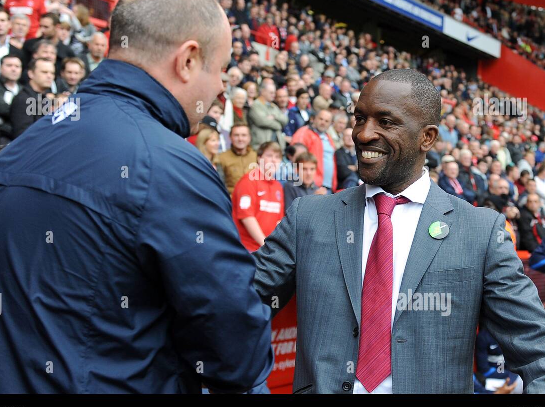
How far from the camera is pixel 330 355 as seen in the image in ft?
6.02

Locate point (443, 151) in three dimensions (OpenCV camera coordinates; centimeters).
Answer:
(311, -94, 1143)

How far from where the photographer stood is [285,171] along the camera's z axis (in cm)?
678

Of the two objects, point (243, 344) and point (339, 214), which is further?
point (339, 214)

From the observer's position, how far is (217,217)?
124 cm

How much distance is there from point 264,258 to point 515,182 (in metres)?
11.3

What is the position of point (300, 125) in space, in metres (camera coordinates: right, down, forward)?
(0.39, -1.12, 9.03)

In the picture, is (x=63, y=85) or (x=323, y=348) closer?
(x=323, y=348)

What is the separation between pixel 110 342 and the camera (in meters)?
1.21

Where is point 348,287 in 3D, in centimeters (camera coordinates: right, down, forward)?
(22, 25, 186)

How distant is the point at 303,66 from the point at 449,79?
32.8 ft

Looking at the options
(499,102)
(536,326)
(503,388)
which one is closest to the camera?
(536,326)

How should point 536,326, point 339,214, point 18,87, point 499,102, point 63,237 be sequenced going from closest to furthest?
point 63,237, point 536,326, point 339,214, point 18,87, point 499,102

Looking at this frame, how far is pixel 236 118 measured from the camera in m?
8.30

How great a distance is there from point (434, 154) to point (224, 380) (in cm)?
1016

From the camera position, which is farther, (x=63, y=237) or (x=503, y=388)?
(x=503, y=388)

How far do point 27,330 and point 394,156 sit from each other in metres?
1.19

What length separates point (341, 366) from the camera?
1.81 m

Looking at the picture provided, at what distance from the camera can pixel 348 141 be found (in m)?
8.64

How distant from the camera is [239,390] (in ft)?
4.28

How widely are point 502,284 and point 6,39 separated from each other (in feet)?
19.7

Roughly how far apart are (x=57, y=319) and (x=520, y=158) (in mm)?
14590

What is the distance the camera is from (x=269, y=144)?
6341mm
